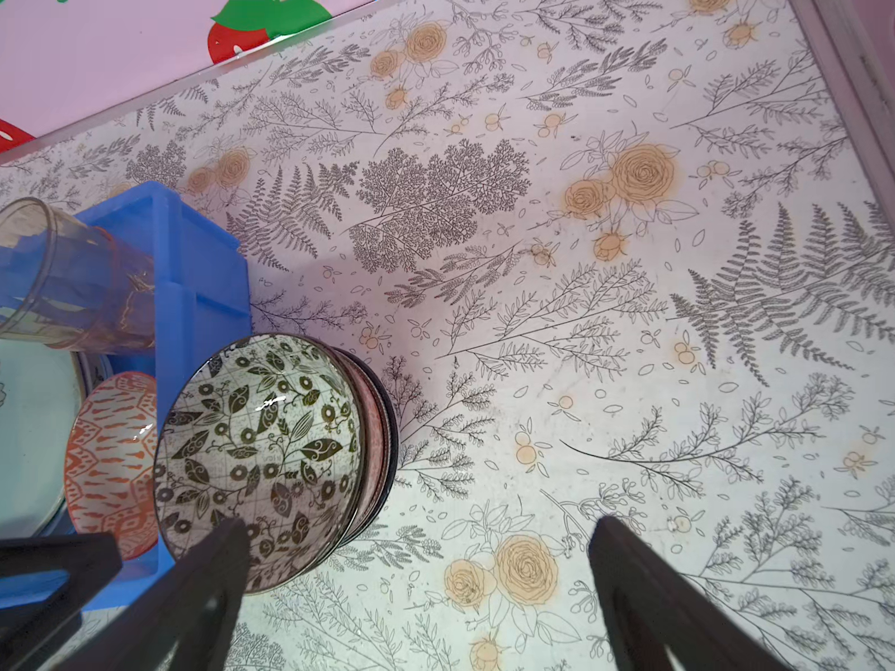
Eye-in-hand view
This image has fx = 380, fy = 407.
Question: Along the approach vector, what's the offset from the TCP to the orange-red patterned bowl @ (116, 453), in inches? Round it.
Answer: 7

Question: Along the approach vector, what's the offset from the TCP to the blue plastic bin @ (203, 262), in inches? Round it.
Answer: 8

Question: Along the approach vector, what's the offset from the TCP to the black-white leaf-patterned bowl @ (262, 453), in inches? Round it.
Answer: 5

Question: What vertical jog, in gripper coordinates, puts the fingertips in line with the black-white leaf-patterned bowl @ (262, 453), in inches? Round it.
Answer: down 3

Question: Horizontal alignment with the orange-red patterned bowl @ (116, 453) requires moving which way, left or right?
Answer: left

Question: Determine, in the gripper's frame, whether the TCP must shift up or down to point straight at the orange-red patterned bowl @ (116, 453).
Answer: down

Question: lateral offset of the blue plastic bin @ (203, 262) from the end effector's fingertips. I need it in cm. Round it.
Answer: left 16

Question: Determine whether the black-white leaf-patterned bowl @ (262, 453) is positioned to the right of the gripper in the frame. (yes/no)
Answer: no

